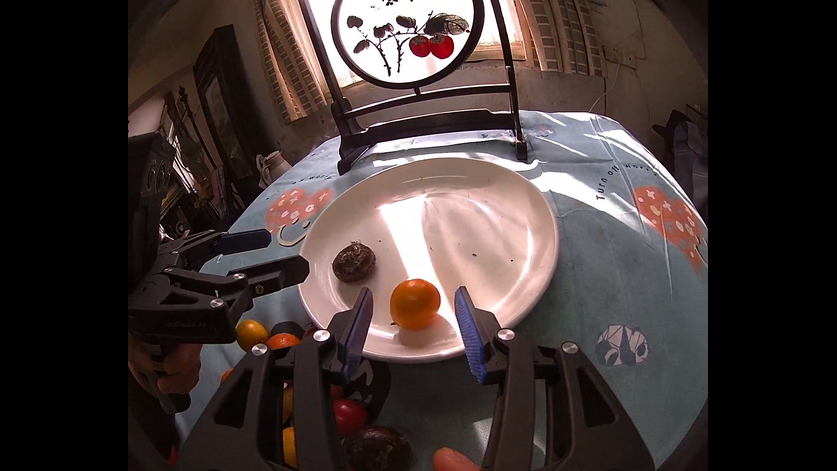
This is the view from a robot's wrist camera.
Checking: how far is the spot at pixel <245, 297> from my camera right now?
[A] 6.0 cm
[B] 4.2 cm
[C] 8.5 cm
[C]
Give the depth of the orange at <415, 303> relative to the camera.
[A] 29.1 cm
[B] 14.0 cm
[B]
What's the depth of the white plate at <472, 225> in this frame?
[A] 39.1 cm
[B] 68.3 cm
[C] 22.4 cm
[C]
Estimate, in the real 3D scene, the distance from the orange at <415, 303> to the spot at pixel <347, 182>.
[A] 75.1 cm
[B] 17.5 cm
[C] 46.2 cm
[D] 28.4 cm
[D]
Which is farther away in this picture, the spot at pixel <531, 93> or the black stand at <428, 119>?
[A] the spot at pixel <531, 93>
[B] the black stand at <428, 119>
[A]
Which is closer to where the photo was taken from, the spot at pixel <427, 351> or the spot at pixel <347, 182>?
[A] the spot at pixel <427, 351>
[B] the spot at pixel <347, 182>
[A]
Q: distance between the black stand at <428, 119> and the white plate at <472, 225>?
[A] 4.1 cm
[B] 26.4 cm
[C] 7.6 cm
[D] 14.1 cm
[B]
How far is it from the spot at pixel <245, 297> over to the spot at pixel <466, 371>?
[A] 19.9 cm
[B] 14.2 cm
[B]
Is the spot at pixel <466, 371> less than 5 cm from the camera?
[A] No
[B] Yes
[A]
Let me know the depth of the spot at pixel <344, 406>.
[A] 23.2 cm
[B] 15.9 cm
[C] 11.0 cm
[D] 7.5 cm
[C]
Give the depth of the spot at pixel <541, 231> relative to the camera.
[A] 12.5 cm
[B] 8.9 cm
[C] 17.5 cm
[C]
